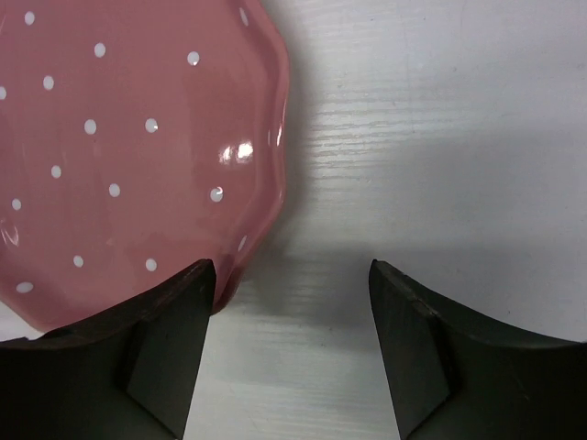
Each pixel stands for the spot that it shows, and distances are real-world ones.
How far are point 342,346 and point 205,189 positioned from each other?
0.092m

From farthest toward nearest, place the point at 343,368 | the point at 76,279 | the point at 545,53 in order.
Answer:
the point at 76,279, the point at 343,368, the point at 545,53

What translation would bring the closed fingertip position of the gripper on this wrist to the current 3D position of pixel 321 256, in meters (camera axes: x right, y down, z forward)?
(0.013, -0.004, 0.008)

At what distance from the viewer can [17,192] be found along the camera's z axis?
0.603 ft

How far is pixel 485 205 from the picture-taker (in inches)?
5.44

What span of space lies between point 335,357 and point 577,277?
0.100m

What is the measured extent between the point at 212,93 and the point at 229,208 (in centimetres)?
4.8

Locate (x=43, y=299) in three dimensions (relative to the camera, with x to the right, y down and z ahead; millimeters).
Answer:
(-124, 41, 180)

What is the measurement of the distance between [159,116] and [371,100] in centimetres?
9.1

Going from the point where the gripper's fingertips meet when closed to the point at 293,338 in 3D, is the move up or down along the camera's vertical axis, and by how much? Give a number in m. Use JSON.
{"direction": "down", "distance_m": 0.034}

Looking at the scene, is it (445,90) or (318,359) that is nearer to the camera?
(445,90)

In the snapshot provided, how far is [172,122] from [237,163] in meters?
0.035

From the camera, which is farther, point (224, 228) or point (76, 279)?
point (76, 279)

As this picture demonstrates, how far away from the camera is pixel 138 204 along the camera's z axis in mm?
167

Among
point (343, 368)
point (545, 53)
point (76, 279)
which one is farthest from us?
point (76, 279)

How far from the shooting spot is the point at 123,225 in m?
0.171

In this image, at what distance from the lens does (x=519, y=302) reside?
13.9 centimetres

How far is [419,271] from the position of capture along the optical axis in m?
0.148

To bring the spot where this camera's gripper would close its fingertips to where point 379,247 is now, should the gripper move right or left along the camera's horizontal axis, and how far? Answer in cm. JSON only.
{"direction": "right", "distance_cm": 3.7}

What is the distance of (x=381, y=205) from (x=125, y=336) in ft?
0.352

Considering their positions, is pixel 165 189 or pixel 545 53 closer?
pixel 545 53

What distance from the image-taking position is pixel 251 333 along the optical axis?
0.171 m

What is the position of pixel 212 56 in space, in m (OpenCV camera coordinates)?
(-0.032, -0.067, 0.147)

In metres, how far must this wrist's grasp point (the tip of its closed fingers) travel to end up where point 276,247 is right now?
0.016

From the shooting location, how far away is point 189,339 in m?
0.114

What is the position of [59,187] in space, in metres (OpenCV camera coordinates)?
(-0.115, -0.015, 0.177)

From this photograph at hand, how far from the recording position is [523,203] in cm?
13.5
